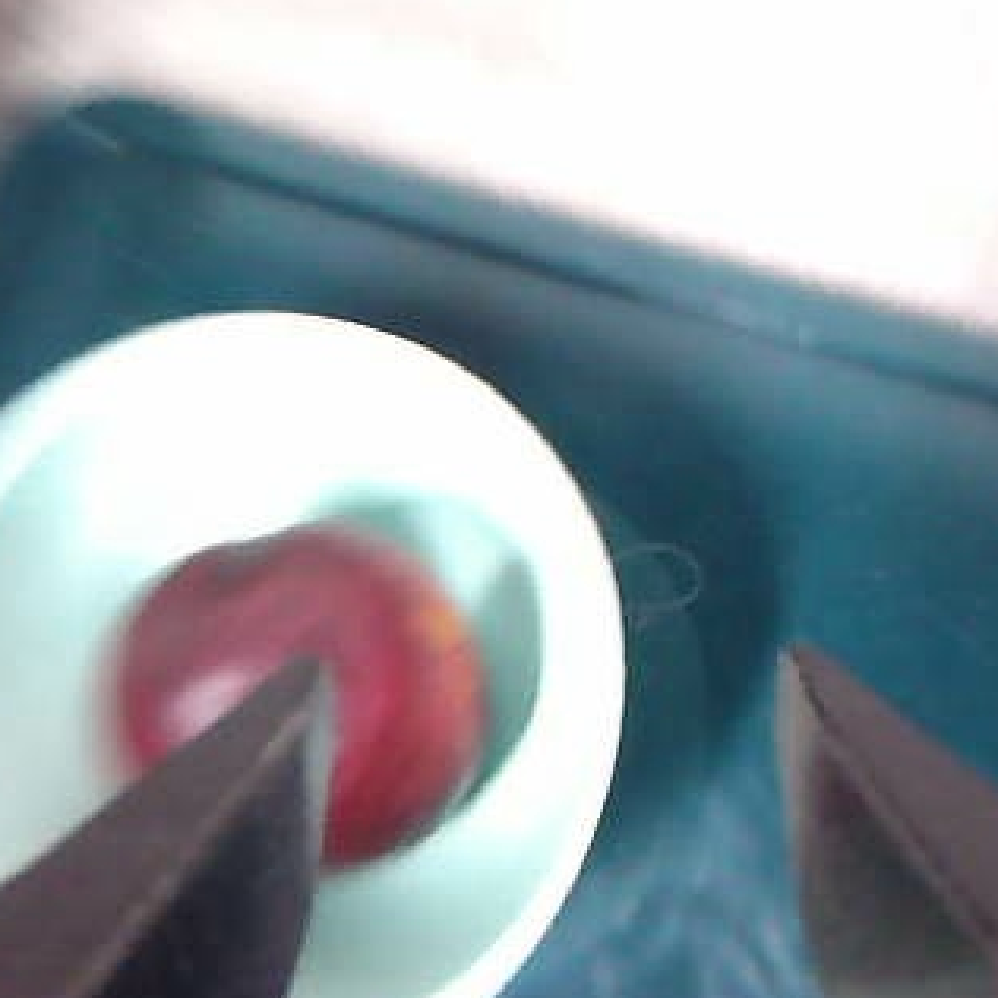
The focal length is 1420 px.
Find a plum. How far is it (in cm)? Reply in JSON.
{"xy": [320, 592], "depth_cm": 22.7}
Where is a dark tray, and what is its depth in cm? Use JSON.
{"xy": [980, 519], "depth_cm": 26.2}
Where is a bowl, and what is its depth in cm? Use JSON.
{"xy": [194, 434], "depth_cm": 26.0}
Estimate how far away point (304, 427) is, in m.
0.265
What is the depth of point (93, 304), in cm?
30.9
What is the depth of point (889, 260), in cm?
28.0
